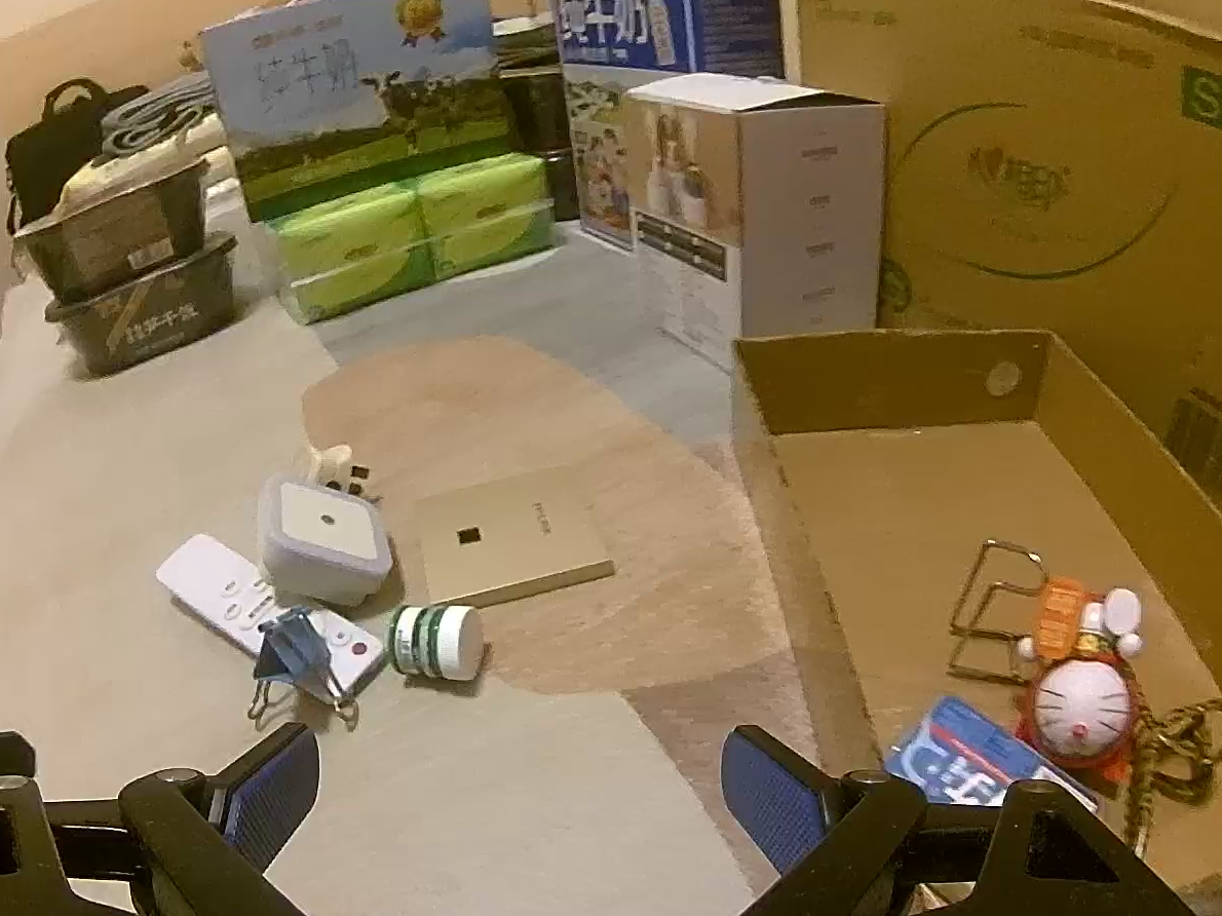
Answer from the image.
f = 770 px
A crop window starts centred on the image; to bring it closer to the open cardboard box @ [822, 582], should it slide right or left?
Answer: Right.
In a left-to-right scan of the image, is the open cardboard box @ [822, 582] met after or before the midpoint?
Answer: After.
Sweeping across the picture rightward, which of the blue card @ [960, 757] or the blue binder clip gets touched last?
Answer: The blue card.
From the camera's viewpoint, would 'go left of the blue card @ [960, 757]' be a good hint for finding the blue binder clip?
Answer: Yes.
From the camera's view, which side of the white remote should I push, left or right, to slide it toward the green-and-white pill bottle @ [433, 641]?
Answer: Left.
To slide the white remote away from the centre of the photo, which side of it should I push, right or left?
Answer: Right.
